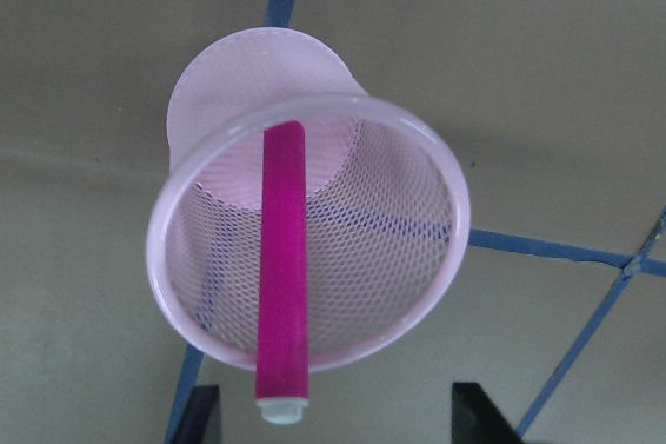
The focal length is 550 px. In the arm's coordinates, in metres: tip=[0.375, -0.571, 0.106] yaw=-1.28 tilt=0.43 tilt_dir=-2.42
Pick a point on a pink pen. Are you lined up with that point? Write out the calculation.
Pink pen: at (281, 282)
Spot straight below the gripper: (320, 368)
Error right in the picture ~ -0.010 m
Error up in the picture ~ 0.028 m
Picture right, in the arm's axes = (cos(yaw), sin(yaw)) = (cos(-1.28), sin(-1.28)) = (0.287, -0.958)
Picture up, in the arm's axes = (-sin(yaw), cos(yaw)) = (0.958, 0.287)
Move = error right * picture right + error up * picture up = -0.010 * (0.287, -0.958) + 0.028 * (0.958, 0.287) = (0.024, 0.018) m
New position = tip + move = (0.375, -0.571) + (0.024, 0.018) = (0.399, -0.553) m
Length of the move = sqrt(0.024**2 + 0.018**2) = 0.030 m
Lined up (within 0.02 m)? 0.030 >= 0.02, so no
